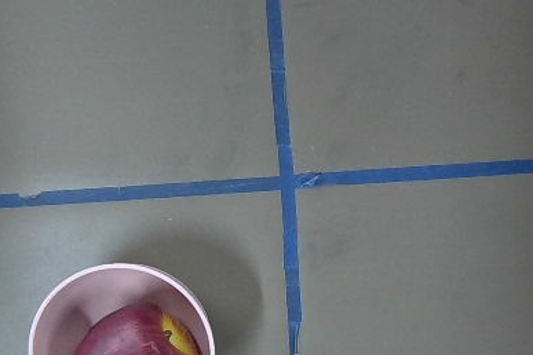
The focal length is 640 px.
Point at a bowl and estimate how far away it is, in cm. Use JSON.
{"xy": [94, 292], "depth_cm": 45.1}
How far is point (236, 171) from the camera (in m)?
0.45
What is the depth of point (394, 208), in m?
0.45
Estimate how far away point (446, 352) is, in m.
0.47
